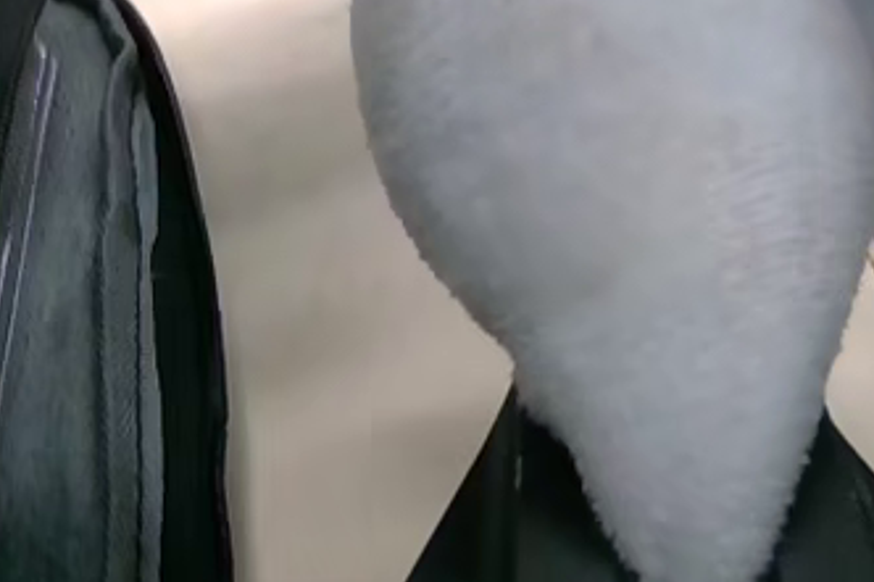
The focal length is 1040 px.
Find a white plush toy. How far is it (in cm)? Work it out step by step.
Position in the image: (612, 64)
Edge pixels: (425, 255), (868, 60)
Apparent size = √((868 - 425)² + (255 - 60)²) = 484 px
Real size ≈ 3.4 cm
Distance from the camera = focal length · real size / apparent size = 1040 · 3.4 / 484 = 7.3 cm
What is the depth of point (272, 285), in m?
0.16
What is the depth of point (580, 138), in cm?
6.6
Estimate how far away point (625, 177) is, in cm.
6.5
